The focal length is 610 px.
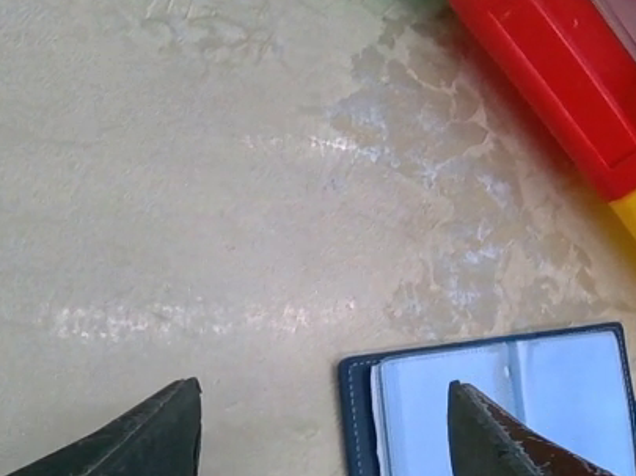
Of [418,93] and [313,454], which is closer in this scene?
[313,454]

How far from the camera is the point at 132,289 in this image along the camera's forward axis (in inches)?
8.19

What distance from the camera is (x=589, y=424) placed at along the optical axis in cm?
26.6

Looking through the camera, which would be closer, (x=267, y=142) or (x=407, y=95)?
(x=267, y=142)

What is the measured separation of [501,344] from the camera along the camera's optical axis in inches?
10.24

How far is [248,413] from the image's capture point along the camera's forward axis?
0.215m

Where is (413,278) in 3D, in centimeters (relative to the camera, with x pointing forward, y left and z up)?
(25.7, -4.1, -1.7)

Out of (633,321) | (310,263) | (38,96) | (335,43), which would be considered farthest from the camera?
(633,321)

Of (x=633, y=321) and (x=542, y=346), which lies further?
(x=633, y=321)

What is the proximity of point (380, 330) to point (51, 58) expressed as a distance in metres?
0.152

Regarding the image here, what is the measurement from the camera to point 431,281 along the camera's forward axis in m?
0.260

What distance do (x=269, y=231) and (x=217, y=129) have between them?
4.2cm

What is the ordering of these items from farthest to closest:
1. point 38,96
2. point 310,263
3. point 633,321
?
point 633,321
point 310,263
point 38,96

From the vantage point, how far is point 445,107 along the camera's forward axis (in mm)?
284

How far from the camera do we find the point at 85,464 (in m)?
0.093

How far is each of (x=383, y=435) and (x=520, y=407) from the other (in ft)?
0.230

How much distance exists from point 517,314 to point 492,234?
39 millimetres

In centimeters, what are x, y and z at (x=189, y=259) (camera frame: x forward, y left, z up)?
(21.9, 4.5, -0.8)

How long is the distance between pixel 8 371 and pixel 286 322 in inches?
3.63

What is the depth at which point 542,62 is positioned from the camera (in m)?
0.265

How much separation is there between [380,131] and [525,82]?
6.9 cm

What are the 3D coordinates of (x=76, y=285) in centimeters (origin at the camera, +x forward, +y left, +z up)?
(20.1, 7.8, -1.5)

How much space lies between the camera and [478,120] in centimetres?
29.2
